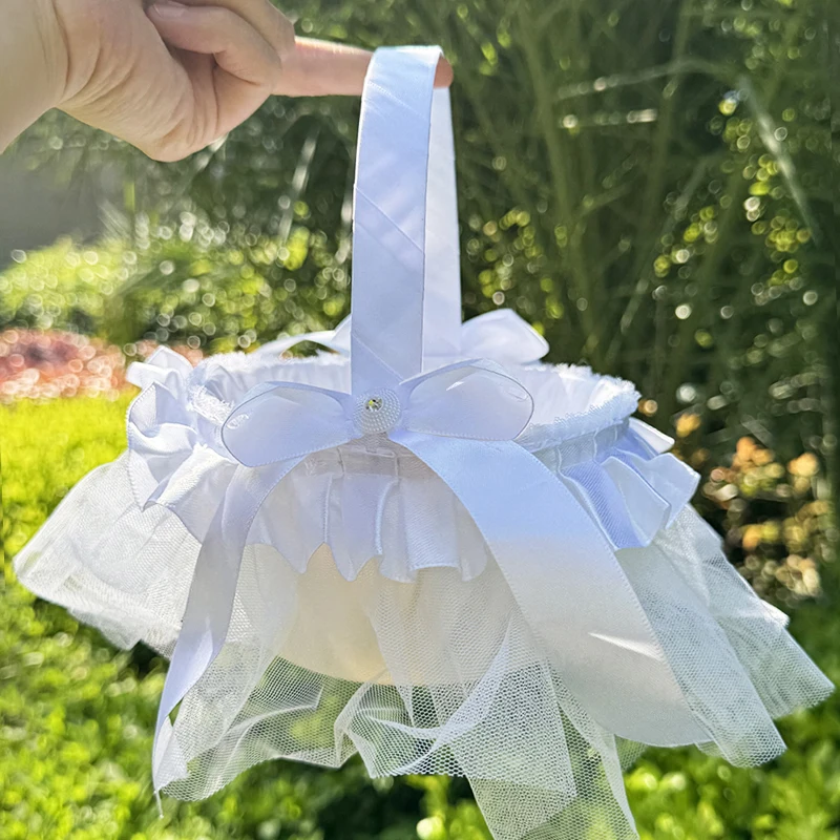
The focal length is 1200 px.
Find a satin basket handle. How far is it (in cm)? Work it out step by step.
Location: (404, 221)
Endpoints: (398, 381), (407, 47)
Span in pixels = sqrt((407 - 398)**2 + (381 - 47)**2) = 334 px
True span ~ 11.6 cm
Distance = focal length * true span / span in pixels = 1200 * 11.6 / 334 = 41.7 cm
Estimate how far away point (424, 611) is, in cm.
43.0
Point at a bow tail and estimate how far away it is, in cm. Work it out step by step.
Location: (212, 599)
Endpoints: (155, 791), (256, 469)
Span in pixels = sqrt((256 - 155)**2 + (791 - 469)**2) = 337 px
True span ~ 11.9 cm
Distance = focal length * true span / span in pixels = 1200 * 11.9 / 337 = 42.4 cm
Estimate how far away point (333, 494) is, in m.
0.43
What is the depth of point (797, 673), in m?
0.50
